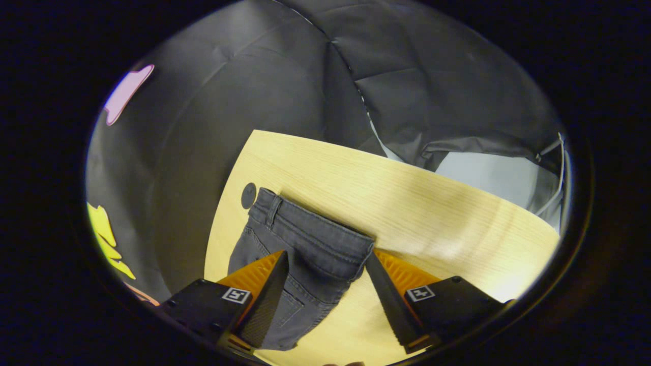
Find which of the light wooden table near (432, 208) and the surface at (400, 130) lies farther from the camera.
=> the surface at (400, 130)
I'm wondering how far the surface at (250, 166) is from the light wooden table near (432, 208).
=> 32.7 centimetres
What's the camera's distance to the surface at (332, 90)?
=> 43.5 centimetres
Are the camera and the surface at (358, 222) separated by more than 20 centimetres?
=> nope
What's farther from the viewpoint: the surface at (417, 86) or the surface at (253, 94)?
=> the surface at (417, 86)
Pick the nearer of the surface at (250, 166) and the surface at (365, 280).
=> the surface at (365, 280)
